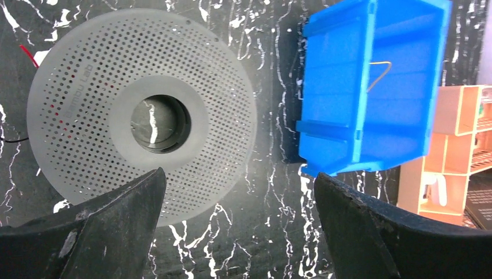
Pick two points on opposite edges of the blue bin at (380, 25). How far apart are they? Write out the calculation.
True span ≈ 17.5 cm
Opposite edges: (304, 82), (437, 92)
Apparent span = sqrt((437 - 304)^2 + (92 - 82)^2) = 133 px
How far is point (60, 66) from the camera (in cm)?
18.9
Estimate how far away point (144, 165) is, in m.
0.228
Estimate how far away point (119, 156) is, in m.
0.218
